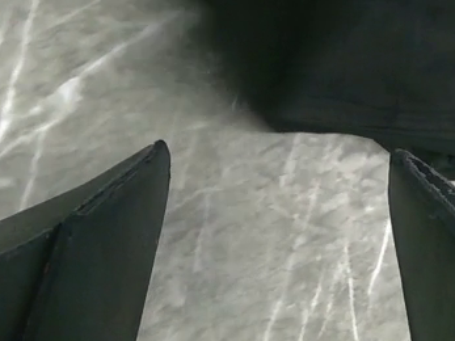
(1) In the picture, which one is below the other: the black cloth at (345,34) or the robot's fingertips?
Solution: the robot's fingertips
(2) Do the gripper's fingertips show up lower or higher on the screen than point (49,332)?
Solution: higher
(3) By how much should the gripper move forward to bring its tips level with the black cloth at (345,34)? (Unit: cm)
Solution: 17.5 cm
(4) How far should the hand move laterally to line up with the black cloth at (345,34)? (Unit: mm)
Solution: 36 mm right
